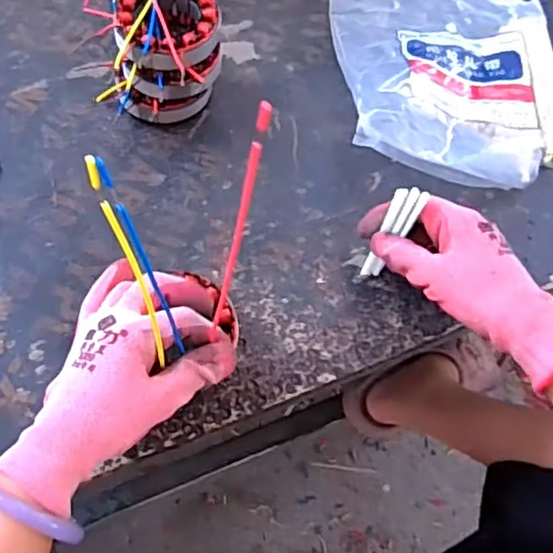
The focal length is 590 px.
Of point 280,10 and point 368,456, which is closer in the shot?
point 280,10

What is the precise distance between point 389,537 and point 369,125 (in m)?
0.687

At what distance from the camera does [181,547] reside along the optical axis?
2.992 ft

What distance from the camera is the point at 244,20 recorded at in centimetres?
59.6

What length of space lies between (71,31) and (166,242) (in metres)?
0.271

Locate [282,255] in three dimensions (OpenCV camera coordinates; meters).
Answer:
(0.001, -0.019, 0.488)

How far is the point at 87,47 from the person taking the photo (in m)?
0.564

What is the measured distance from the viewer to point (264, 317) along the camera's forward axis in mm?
464

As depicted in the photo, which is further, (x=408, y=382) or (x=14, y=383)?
(x=408, y=382)

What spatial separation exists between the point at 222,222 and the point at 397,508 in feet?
2.117

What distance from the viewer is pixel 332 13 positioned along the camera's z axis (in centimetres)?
60.4

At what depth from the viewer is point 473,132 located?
20.92 inches

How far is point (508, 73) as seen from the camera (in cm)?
57.0

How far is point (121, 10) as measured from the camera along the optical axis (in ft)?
1.513

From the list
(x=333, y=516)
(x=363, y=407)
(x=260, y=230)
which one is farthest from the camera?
(x=333, y=516)

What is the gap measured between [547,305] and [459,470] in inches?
25.99

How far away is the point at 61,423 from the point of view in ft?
1.061

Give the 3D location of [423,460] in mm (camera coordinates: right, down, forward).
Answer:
(215, 279, 996)

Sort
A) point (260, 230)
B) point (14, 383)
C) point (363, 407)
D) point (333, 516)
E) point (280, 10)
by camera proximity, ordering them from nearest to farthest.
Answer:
point (14, 383) < point (260, 230) < point (280, 10) < point (363, 407) < point (333, 516)

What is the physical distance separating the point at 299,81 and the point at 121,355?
1.134 feet

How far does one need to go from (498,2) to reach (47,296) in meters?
0.526

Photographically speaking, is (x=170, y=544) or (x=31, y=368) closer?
(x=31, y=368)

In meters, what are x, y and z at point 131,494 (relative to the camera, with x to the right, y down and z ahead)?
(-0.194, 0.282, 0.776)
